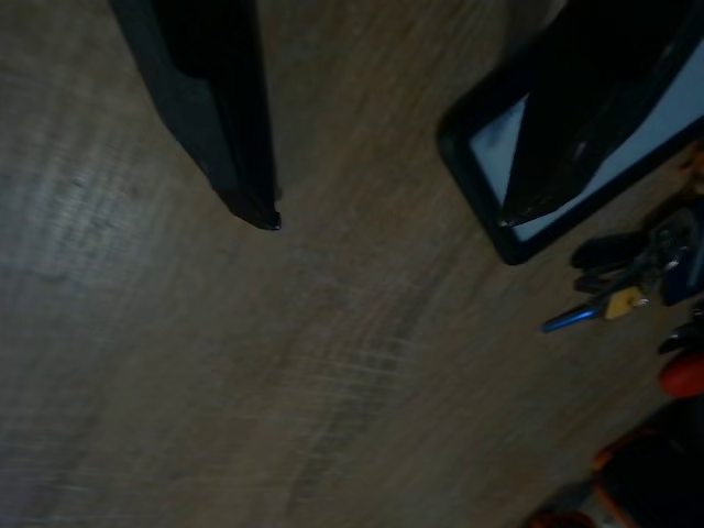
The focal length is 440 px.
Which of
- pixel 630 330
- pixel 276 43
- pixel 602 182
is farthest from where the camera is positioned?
pixel 630 330

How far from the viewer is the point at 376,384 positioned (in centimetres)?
18.8

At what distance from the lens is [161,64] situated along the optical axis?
6.9cm

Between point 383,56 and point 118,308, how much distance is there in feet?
0.33

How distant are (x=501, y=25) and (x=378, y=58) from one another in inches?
1.36

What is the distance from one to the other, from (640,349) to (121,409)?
27.5 centimetres

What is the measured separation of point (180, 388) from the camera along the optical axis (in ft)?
0.49

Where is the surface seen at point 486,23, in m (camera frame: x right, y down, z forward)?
(0.036, -0.063, 0.110)

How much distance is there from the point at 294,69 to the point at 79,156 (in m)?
0.05

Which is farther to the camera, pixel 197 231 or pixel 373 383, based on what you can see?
pixel 373 383

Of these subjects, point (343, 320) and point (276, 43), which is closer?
point (276, 43)

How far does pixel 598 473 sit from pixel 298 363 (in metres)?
0.32

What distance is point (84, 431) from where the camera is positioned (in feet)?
0.48

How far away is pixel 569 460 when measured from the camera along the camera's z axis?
332mm

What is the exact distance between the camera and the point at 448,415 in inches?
8.89

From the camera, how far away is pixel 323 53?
0.10m

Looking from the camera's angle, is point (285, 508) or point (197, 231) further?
point (285, 508)

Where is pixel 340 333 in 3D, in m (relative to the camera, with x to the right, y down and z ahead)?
(-0.003, 0.023, 0.161)

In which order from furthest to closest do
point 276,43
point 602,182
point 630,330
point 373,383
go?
point 630,330
point 373,383
point 602,182
point 276,43

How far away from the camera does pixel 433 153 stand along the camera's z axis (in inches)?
5.05

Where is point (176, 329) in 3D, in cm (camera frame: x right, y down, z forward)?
(-5.3, 1.8, 13.5)

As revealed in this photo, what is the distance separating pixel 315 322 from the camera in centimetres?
15.3

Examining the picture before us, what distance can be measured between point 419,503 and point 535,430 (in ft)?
0.29
